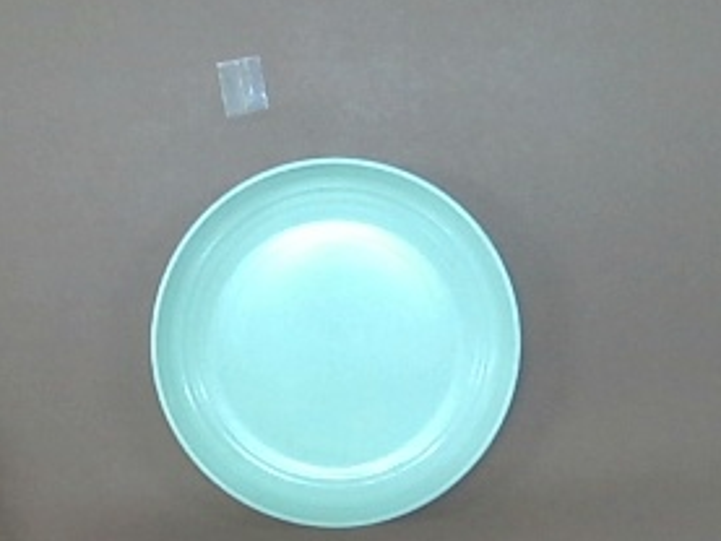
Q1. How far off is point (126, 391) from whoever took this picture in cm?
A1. 56.5 cm

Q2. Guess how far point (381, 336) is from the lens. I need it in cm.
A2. 55.8 cm

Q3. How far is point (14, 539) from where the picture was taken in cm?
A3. 56.4 cm

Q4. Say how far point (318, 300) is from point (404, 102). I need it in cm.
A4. 11.5 cm

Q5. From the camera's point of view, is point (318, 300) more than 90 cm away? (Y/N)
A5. N

